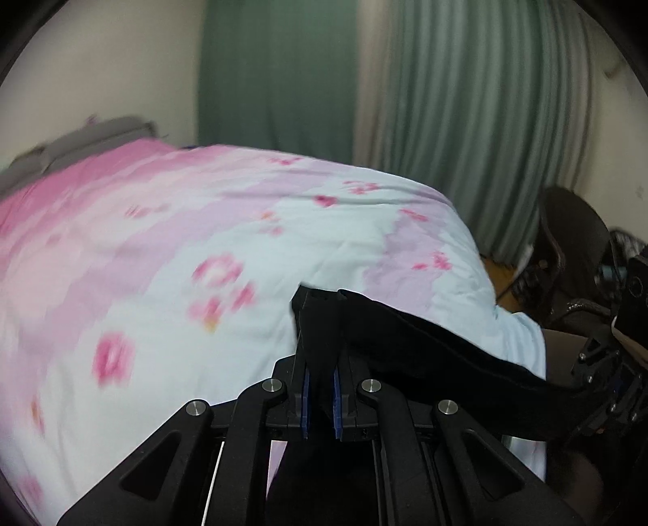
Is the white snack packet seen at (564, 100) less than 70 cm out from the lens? I don't see any white snack packet in this image.
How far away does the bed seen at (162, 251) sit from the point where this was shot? 34.9 cm
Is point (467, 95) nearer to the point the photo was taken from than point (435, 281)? no
